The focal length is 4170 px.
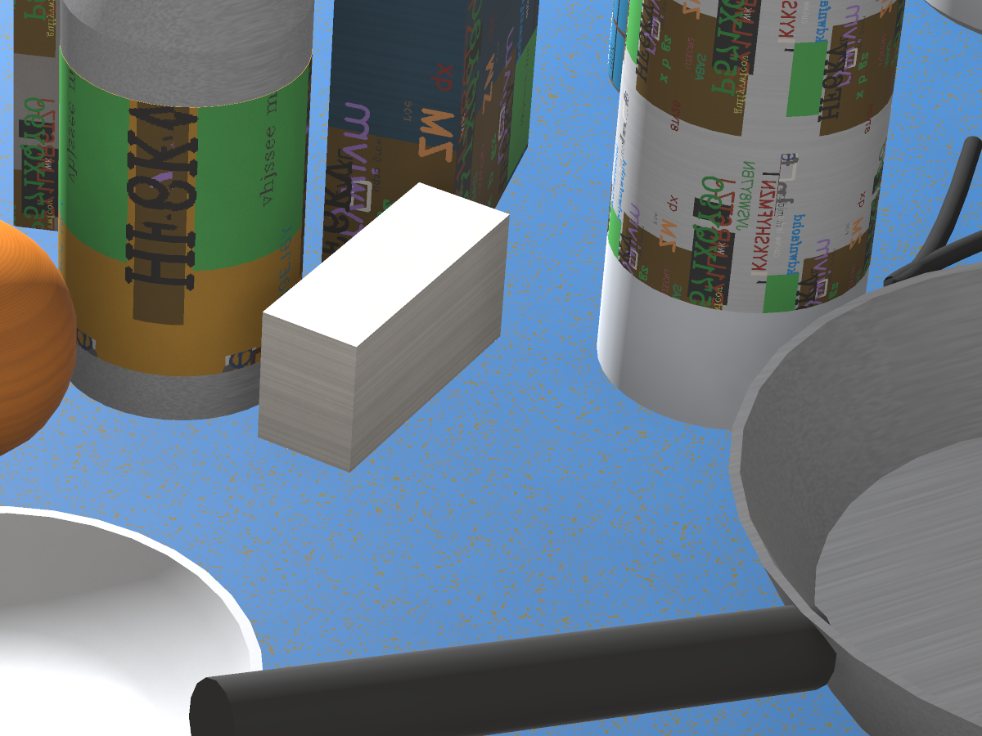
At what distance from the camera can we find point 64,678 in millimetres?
1069

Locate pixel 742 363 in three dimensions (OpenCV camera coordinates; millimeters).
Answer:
(71, -1, 1177)

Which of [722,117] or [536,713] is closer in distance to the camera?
[536,713]

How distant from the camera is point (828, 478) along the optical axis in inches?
45.23

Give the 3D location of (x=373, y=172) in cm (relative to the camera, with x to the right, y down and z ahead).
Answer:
(-3.4, -5.7, 121.8)

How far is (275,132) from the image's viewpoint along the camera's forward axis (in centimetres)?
113.7

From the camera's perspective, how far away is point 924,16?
55.23 inches

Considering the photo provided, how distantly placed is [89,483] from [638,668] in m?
0.204

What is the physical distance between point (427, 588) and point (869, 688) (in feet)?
0.451

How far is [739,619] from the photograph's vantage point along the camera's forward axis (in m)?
1.035

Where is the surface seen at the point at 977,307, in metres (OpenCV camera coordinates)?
(0.138, -0.017, 1.186)

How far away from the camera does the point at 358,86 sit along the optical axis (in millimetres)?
1204

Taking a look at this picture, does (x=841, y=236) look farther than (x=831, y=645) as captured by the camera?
Yes

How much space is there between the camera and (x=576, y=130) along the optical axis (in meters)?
1.325

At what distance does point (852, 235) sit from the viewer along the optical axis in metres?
1.169

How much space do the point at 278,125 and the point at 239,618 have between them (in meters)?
0.154

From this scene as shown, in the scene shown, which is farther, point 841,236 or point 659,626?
point 841,236

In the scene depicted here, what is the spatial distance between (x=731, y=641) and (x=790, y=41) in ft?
0.596

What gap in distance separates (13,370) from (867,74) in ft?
0.804

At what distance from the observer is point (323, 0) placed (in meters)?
1.386

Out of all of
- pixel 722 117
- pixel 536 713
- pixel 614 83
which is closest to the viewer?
pixel 536 713

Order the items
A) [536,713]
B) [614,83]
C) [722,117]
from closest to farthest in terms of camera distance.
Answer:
[536,713] < [722,117] < [614,83]

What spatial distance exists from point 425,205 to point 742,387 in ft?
0.348
